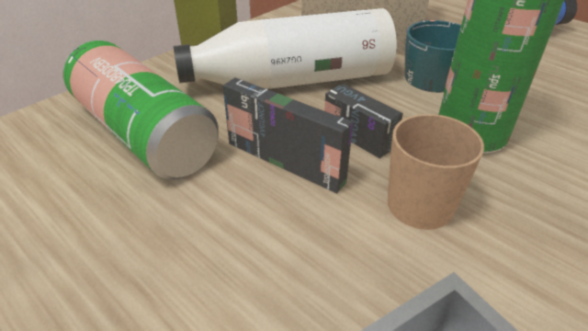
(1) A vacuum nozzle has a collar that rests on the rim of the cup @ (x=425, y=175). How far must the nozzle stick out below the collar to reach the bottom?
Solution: about 4.5 cm
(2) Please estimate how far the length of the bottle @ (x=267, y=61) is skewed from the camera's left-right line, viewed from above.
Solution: about 14°
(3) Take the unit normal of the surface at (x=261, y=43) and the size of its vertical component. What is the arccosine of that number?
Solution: about 44°
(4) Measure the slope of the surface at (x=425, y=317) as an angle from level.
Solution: about 90°
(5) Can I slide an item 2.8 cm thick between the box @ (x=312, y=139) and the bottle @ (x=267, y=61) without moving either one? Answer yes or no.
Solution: yes
